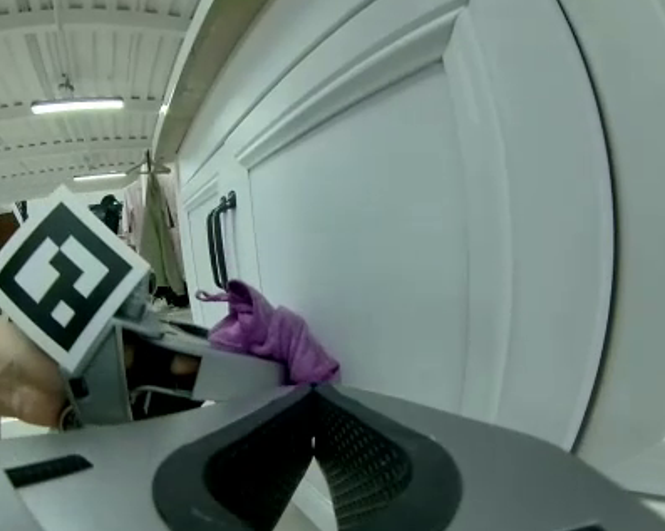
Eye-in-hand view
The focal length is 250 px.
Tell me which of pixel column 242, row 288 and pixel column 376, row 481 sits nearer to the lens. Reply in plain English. Pixel column 376, row 481, by the look of it.
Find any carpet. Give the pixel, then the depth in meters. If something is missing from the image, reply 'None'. None
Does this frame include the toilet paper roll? no
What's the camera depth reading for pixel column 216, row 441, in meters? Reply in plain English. Approximately 0.060 metres.
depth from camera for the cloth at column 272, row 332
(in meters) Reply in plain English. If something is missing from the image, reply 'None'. The cloth at column 272, row 332 sits about 0.165 metres away.
